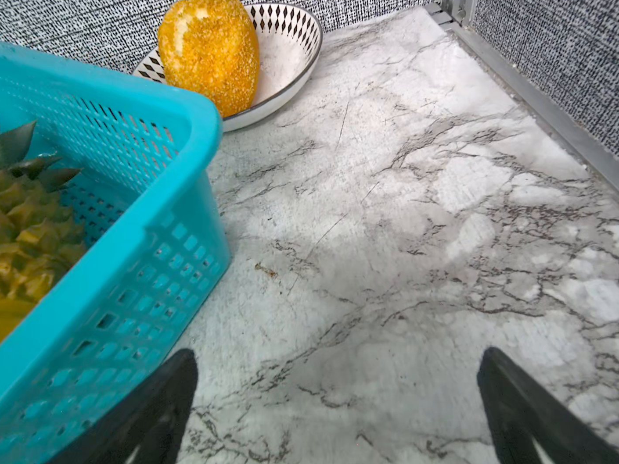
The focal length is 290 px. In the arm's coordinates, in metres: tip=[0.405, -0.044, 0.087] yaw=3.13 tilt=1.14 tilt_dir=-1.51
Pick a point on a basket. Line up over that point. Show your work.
Basket: pixel (146, 236)
Spot straight below the gripper: (363, 399)
Gap right in the image ~ -0.063 m
Gap up in the image ~ 0.033 m
Image right, in the arm's axes = (cos(yaw), sin(yaw)) = (cos(3.13), sin(3.13)) = (-1.000, 0.012)
Image up, in the arm's axes = (-sin(yaw), cos(yaw)) = (-0.012, -1.000)
Move = gap right * image right + gap up * image up = -0.063 * (-1.000, 0.012) + 0.033 * (-0.012, -1.000) = (0.063, -0.034) m
Target = tip + move = (0.405, -0.044) + (0.063, -0.034) = (0.468, -0.078) m
Distance to move = sqrt(0.063**2 + (-0.034)**2) = 0.072 m
Lined up before the move (within 0.02 m)? 0.072 >= 0.02, so no
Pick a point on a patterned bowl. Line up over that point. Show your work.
Patterned bowl: pixel (292, 49)
Spot straight below the gripper: (363, 399)
Gap right in the image ~ -0.063 m
Gap up in the image ~ 0.308 m
Image right, in the arm's axes = (cos(yaw), sin(yaw)) = (cos(3.13), sin(3.13)) = (-1.000, 0.012)
Image up, in the arm's axes = (-sin(yaw), cos(yaw)) = (-0.012, -1.000)
Move = gap right * image right + gap up * image up = -0.063 * (-1.000, 0.012) + 0.308 * (-0.012, -1.000) = (0.059, -0.309) m
Target = tip + move = (0.405, -0.044) + (0.059, -0.309) = (0.464, -0.353) m
Distance to move = sqrt(0.059**2 + (-0.309)**2) = 0.315 m
Lined up before the move (within 0.02 m)? 0.315 >= 0.02, so no
